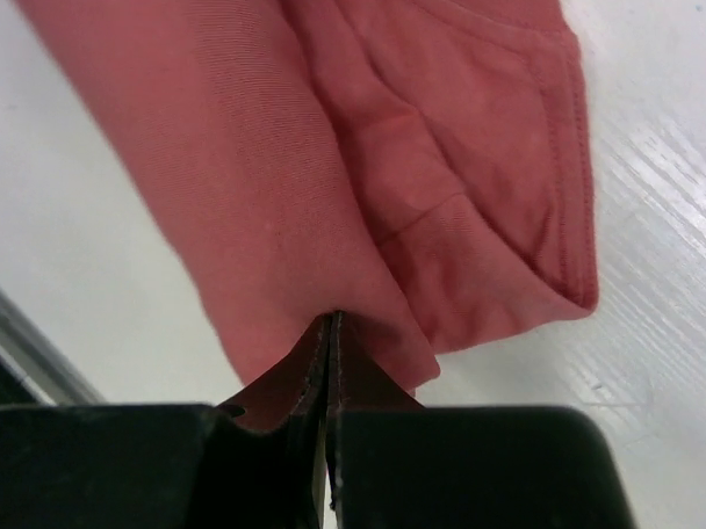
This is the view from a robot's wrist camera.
Q: How far off is pixel <159, 359> from whoever took this picture?
A. 50 cm B. 24 cm
A: B. 24 cm
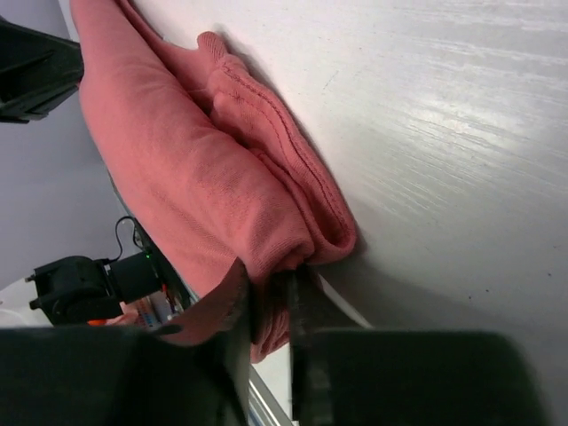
Q: How far off is pixel <464, 324> from whoever took this picture?
A. 9 cm B. 15 cm
A: A. 9 cm
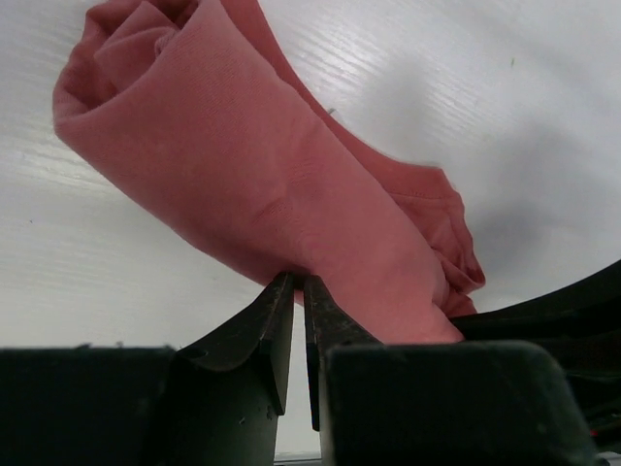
Q: How far off is pixel <310, 233> from whoever took this picture?
A. 33 cm B. 17 cm
A: B. 17 cm
